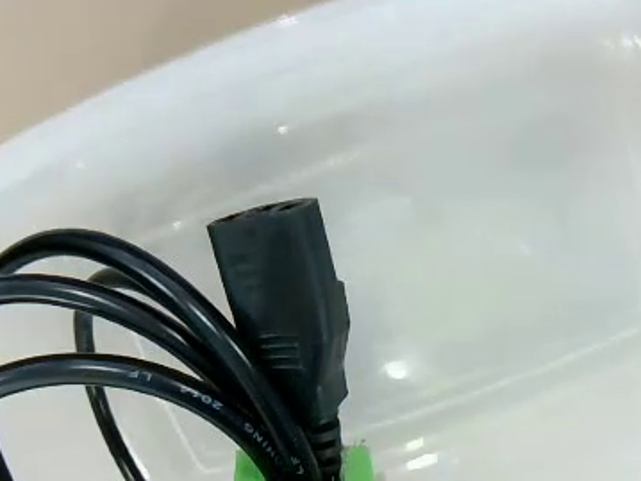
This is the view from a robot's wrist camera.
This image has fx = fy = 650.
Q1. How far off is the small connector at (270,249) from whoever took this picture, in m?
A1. around 0.128 m

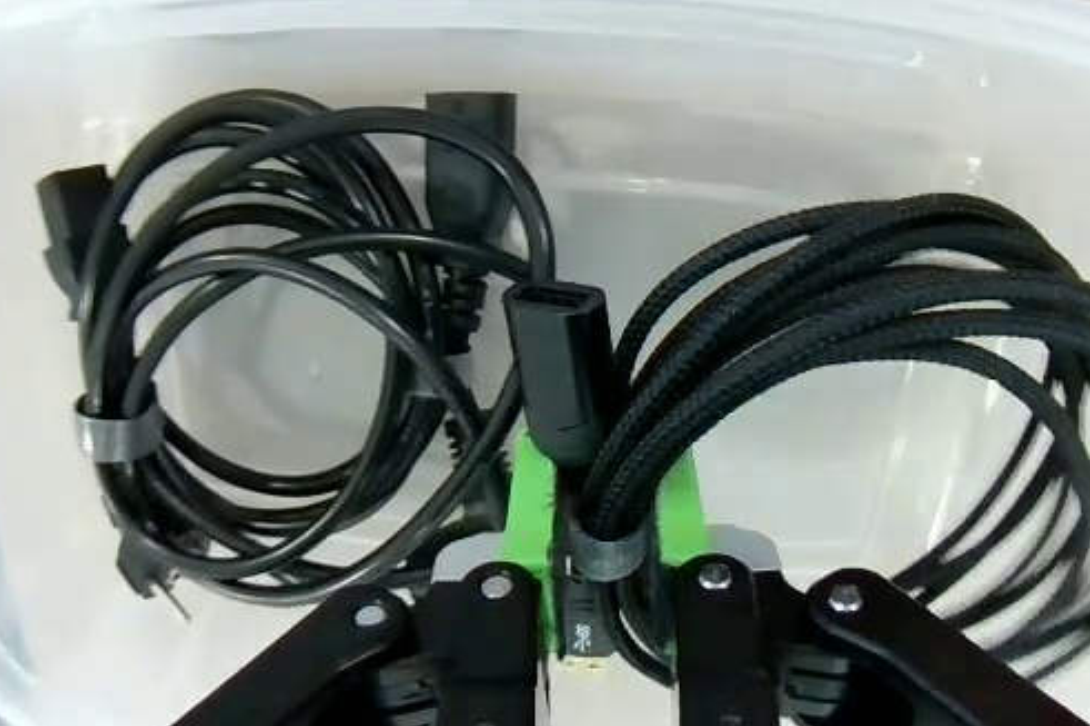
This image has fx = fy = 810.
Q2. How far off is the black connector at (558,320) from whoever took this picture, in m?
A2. around 0.124 m

